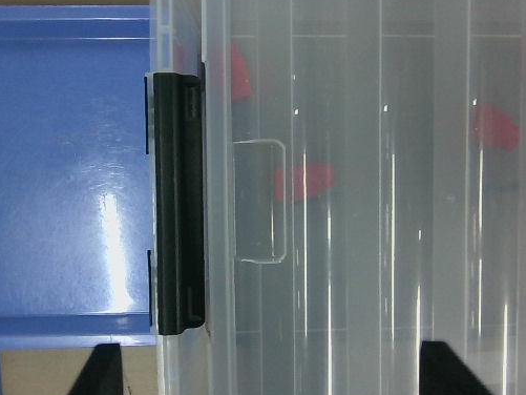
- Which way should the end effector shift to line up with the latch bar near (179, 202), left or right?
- The latch bar near (179, 202) lies to the gripper's left.
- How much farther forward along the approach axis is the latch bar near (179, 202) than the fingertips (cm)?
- Moving straight along its axis, the tool tip reaches the level of the latch bar near (179, 202) after 17.4 centimeters.
